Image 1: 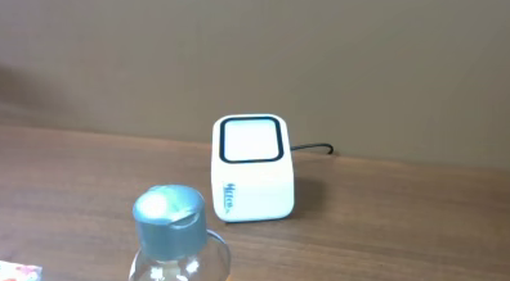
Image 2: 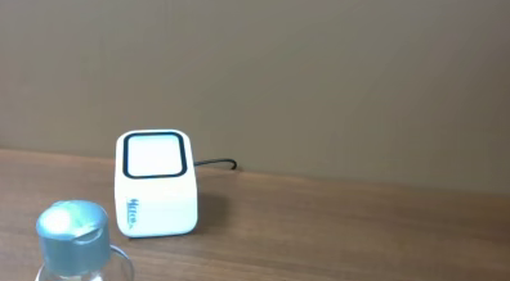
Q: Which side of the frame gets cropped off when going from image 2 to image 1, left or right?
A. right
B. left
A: A
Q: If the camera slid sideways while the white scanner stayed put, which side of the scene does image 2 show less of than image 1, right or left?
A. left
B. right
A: A
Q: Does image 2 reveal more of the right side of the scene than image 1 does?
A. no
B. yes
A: B
